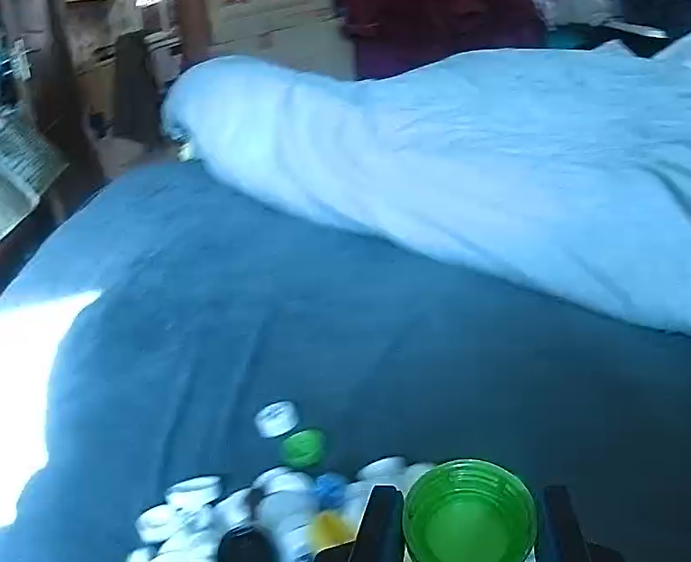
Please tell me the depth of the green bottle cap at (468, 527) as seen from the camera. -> 4.2 in
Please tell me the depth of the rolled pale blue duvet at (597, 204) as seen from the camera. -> 24.4 in
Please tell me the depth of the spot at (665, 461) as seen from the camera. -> 13.7 in
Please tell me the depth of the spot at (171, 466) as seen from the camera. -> 17.0 in
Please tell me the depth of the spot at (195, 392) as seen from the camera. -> 20.3 in
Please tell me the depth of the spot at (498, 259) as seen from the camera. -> 23.9 in
